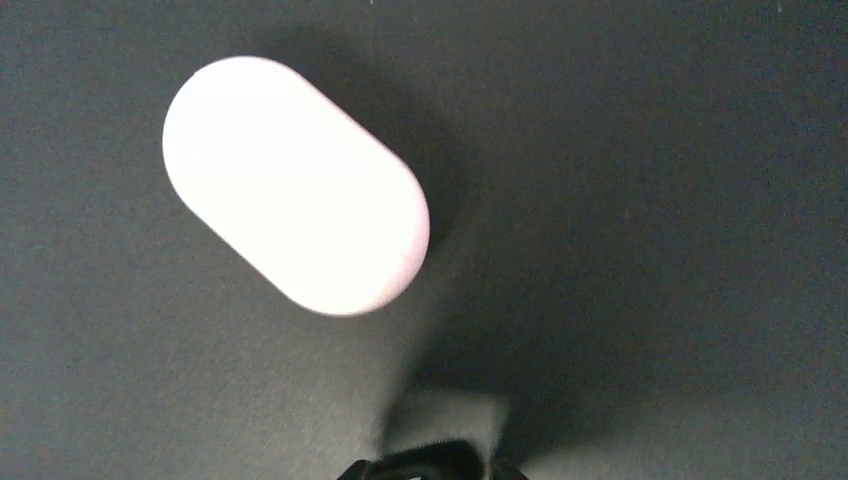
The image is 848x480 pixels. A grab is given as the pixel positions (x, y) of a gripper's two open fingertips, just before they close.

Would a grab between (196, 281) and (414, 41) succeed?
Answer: Yes

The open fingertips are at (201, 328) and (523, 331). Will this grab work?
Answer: No

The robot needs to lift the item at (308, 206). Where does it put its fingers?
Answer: [[238, 276], [395, 85]]

